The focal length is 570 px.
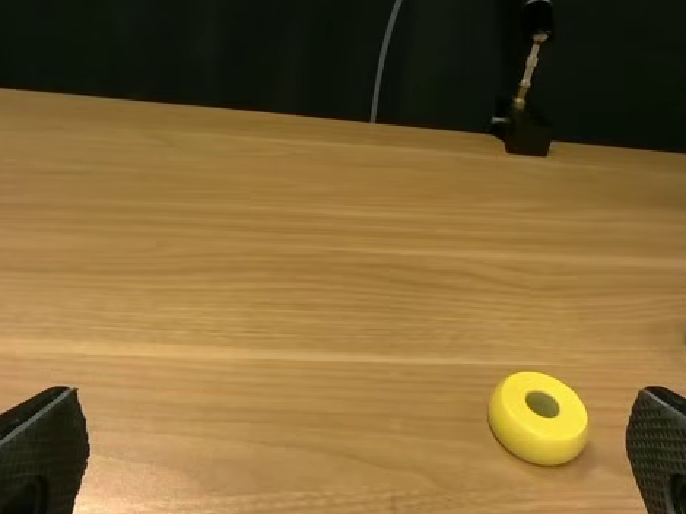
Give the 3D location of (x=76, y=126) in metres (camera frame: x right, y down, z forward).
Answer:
(-0.241, -0.118, 0.510)

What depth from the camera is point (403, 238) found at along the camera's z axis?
0.429 metres

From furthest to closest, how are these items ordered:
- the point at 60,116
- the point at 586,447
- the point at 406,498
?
the point at 60,116, the point at 586,447, the point at 406,498

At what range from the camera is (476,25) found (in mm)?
621

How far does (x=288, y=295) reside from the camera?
35.8 cm

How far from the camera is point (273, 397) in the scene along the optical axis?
0.291 metres

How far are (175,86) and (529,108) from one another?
393mm

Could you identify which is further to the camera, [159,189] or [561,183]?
[561,183]

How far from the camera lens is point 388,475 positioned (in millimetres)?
263

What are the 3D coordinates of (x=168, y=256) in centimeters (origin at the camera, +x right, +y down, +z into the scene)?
(-11.4, -0.1, 37.3)

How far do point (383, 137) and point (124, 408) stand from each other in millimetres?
391

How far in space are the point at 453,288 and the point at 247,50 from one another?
1.250 ft

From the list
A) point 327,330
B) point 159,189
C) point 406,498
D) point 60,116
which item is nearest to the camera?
point 406,498

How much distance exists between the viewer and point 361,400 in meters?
0.297

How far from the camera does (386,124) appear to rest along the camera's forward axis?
61.5 cm

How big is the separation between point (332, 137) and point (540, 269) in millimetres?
248

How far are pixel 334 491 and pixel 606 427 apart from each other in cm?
15.2

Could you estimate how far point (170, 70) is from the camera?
620 mm

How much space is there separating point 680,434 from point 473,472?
21.4 centimetres

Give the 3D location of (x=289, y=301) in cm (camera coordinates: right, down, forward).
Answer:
(-3.3, 2.7, 35.2)

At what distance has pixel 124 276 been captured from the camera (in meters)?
0.351

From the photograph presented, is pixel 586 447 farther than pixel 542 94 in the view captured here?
No
